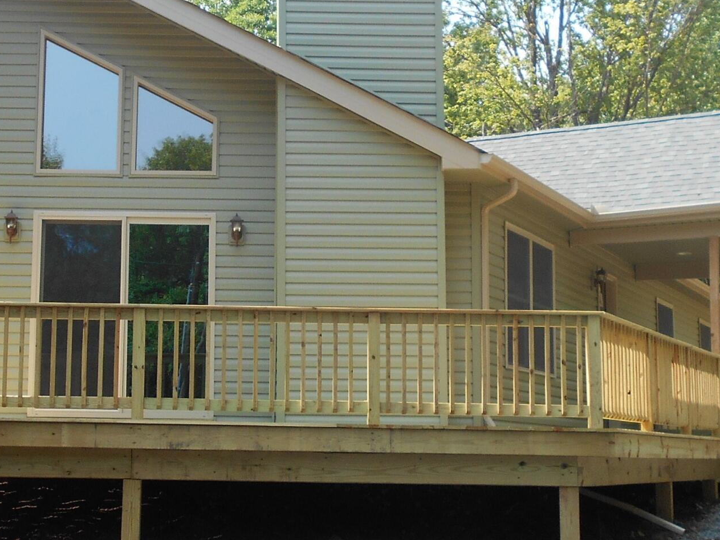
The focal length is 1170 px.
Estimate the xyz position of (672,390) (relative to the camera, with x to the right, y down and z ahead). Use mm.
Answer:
(2727, 1075, 11008)

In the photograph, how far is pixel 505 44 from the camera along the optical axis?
31383 mm

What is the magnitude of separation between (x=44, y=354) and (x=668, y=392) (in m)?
5.57

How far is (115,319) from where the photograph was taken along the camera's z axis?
333 inches

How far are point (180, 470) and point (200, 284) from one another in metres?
2.61

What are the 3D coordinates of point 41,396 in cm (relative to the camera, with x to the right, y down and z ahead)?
(-233, 93, 833)

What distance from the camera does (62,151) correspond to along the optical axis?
35.5ft

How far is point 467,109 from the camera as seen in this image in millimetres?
32355

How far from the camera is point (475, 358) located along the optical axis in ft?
36.4

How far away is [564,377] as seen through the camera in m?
9.07

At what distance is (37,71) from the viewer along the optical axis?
35.6 feet

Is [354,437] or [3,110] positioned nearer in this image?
[354,437]

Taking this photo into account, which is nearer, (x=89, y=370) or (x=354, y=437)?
(x=354, y=437)

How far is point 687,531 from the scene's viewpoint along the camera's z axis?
11671mm

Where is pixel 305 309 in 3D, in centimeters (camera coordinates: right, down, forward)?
(-41, 29, 861)

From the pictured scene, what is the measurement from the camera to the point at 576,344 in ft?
31.1

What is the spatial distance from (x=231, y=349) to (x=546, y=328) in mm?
2910

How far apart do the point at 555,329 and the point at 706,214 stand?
5102 millimetres

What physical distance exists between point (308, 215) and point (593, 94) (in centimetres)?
2124

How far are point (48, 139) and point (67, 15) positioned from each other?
1239 millimetres
